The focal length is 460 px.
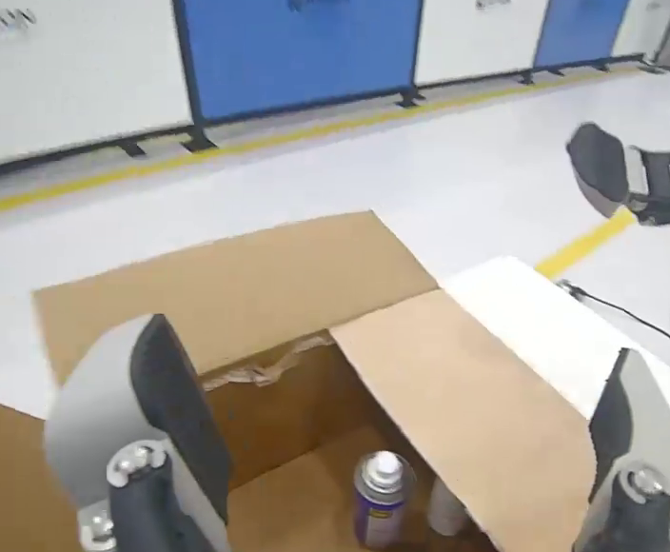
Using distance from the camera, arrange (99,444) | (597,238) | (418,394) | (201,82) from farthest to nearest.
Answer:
(201,82), (597,238), (418,394), (99,444)

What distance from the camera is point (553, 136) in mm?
2836

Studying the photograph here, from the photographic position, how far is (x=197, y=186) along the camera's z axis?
7.032 feet

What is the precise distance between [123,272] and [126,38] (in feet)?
6.723

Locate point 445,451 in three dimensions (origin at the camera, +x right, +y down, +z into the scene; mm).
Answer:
(73, 116, 285)

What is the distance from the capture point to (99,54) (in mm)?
2021

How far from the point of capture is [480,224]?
6.545 feet

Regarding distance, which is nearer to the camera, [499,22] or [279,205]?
[279,205]

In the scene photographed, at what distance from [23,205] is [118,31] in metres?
0.799

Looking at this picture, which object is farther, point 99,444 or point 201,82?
point 201,82

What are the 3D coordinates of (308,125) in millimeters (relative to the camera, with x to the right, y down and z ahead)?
(-143, -864, 2748)

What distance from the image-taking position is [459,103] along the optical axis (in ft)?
10.527

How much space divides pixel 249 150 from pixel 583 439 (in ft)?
7.778

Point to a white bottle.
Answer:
(445,509)

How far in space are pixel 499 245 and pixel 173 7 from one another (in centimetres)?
170.0

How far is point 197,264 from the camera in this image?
389 millimetres

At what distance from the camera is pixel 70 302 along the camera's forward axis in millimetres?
346

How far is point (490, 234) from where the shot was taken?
192.5 cm
